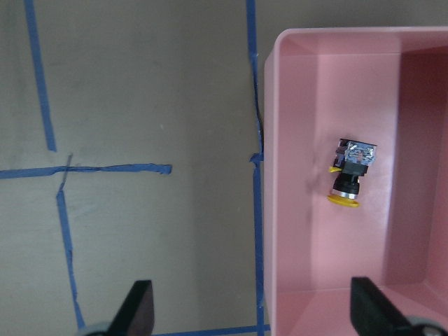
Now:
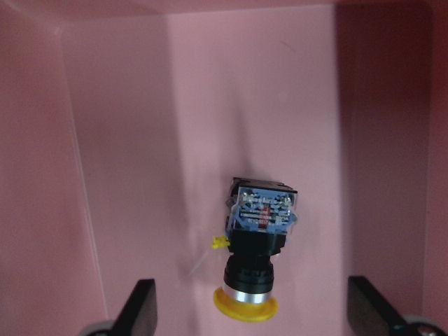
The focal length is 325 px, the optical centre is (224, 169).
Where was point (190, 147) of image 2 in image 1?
[320, 122]
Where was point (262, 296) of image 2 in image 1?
[354, 195]
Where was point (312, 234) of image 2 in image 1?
[377, 172]
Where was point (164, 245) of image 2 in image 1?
[301, 172]
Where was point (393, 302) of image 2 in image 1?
[417, 214]
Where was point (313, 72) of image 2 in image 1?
[386, 87]
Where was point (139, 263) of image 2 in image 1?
[287, 180]
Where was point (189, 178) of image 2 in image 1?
[317, 137]
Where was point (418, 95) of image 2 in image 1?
[439, 101]
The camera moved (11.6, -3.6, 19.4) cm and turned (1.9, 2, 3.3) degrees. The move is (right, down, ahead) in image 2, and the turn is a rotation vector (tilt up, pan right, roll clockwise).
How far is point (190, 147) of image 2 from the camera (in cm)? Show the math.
In image 1: (320, 122)
Lens distortion: small
Without the rotation = (320, 122) rotated by (-1.9, -2, -3.3) degrees = (305, 128)
Shift in x = 305 - 190 = 115 px
Pixels from centre = 305 - 224 = 81 px
Depth = (focal length * move right - pixels from centre * move ahead) / shift = (325 * 11.6 - 81 * 19.4) / 115 = (3770 - 1571.4) / 115 = 2198.6 / 115 = 19.1 cm
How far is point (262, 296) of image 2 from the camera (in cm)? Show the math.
In image 1: (354, 195)
Lens distortion: small
Without the rotation = (354, 195) rotated by (-1.9, -2, -3.3) degrees = (343, 198)
Shift in y = 198 - 296 = -98 px
Pixels from centre = 198 - 169 = 29 px
Depth = (focal length * move down - pixels from centre * move ahead) / shift = (325 * (-3.6) - 29 * 19.4) / (-98) = (-1170 - 562.6) / (-98) = -1732.6 / (-98) = 17.7 cm
